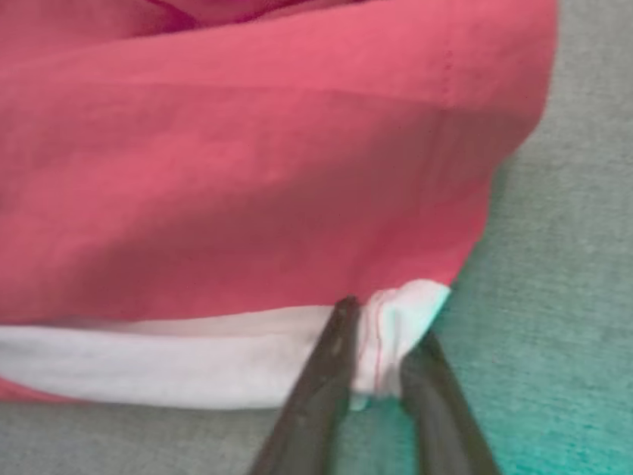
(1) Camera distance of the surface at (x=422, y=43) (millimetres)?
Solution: It's roughly 70 millimetres from the lens.
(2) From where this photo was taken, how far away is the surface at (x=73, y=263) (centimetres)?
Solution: Approximately 9.8 centimetres.
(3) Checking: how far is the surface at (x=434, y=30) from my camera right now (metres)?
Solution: Somewhere near 0.070 metres.
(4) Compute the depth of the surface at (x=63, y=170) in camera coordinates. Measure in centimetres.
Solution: The camera is 10.1 centimetres from the surface at (x=63, y=170).
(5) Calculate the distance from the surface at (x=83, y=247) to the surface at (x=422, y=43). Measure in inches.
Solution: About 3.5 inches.
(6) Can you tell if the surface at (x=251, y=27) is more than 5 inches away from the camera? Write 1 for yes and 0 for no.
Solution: 0
